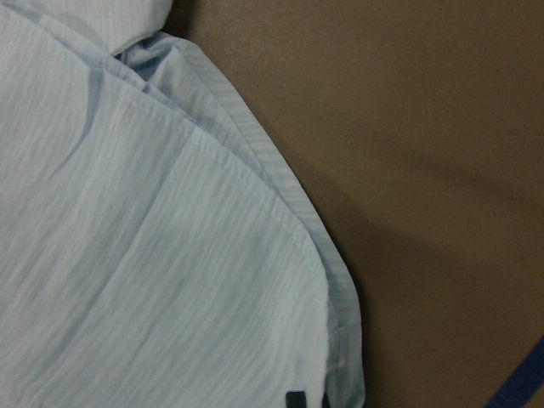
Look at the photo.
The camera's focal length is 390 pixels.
Behind the spot at pixel x=361, y=273, at a greater camera distance, sits the spot at pixel x=107, y=205, by 30 millimetres.
